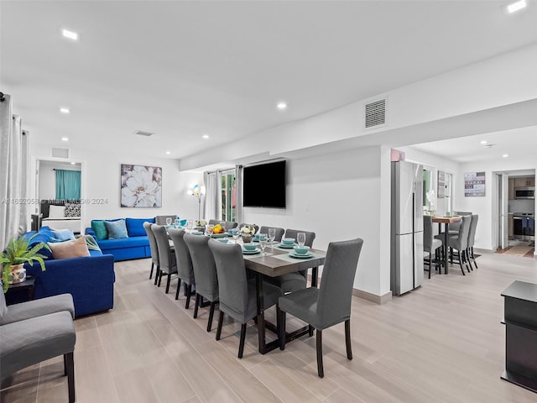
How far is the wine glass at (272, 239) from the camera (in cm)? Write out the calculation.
Edges: (272, 227), (272, 248)
True size: about 24.6 cm
Size in pixels = 248 - 227 = 21 px
Focal length: about 270 px
Distance = focal length * true size / size in pixels = 270 * 24.6 / 21 = 316.3 cm
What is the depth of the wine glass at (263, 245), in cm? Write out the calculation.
Edges: (262, 233), (265, 254)
True size: about 24.8 cm
Size in pixels = sqrt((265 - 262)^2 + (254 - 233)^2) = 21 px
Distance = focal length * true size / size in pixels = 270 * 24.8 / 21 = 318.9 cm
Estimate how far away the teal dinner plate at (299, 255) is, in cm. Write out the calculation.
Edges: (288, 255), (313, 255)
True size: about 24.0 cm
Size in pixels = 313 - 288 = 25 px
Distance = focal length * true size / size in pixels = 270 * 24.0 / 25 = 259.2 cm
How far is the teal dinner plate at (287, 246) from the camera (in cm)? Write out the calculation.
Edges: (277, 246), (295, 246)
True size: about 21.5 cm
Size in pixels = 295 - 277 = 18 px
Distance = focal length * true size / size in pixels = 270 * 21.5 / 18 = 322.5 cm
